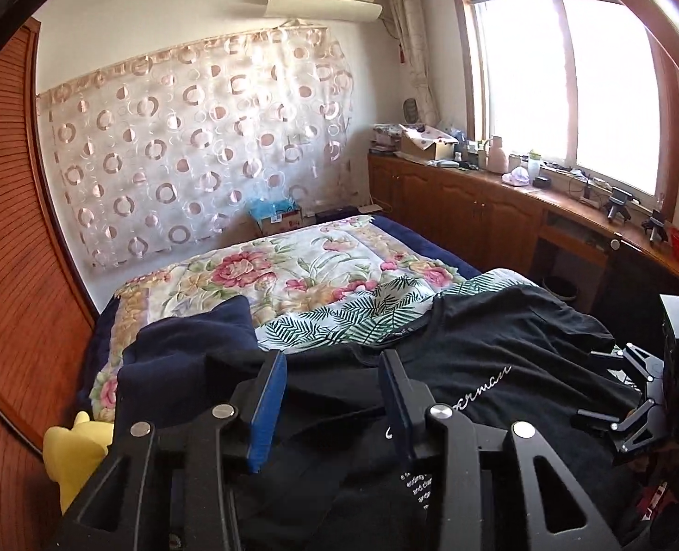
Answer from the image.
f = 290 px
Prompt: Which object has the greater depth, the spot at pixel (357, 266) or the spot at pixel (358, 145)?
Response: spot at pixel (358, 145)

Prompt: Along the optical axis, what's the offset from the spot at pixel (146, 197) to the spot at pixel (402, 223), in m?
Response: 0.58

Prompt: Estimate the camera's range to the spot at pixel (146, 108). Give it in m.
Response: 1.25

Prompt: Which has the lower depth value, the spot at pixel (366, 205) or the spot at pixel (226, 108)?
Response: spot at pixel (226, 108)

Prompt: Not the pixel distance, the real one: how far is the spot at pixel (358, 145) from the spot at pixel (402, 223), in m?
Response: 0.70

